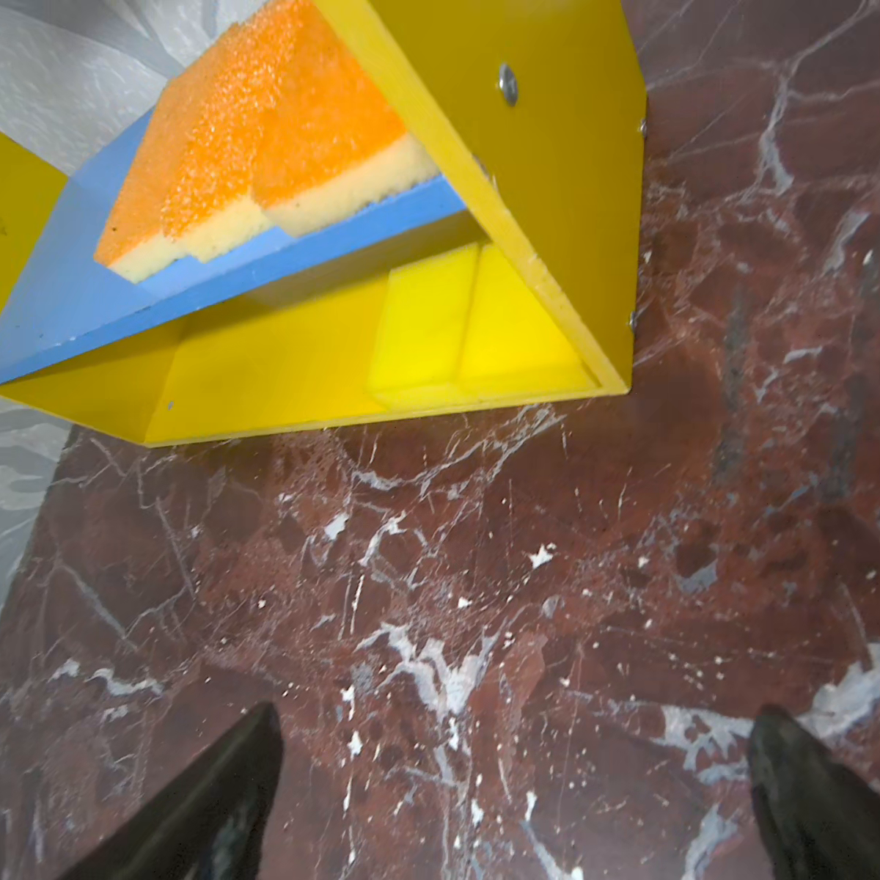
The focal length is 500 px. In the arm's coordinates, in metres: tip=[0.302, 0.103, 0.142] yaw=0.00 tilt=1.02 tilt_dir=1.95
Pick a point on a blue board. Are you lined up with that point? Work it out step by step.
Blue board: at (75, 306)
Spot straight below the gripper: (675, 708)
Gap right in the picture ≈ -0.299 m
Gap up in the picture ≈ 0.213 m
Picture right, in the arm's axes = (cos(yaw), sin(yaw)) = (cos(0.00), sin(0.00)) = (1.000, 0.000)
Picture up, in the arm's axes = (-sin(yaw), cos(yaw)) = (0.000, 1.000)
Move = gap right × picture right + gap up × picture up = -0.299 × (1.000, 0.000) + 0.213 × (0.000, 1.000) = (-0.299, 0.213) m
New position = tip + move = (0.302, 0.103) + (-0.299, 0.213) = (0.003, 0.316) m
Distance to move = √((-0.299)² + 0.213²) = 0.367 m
Lined up (within 0.02 m)? 0.367 ≥ 0.02, so no
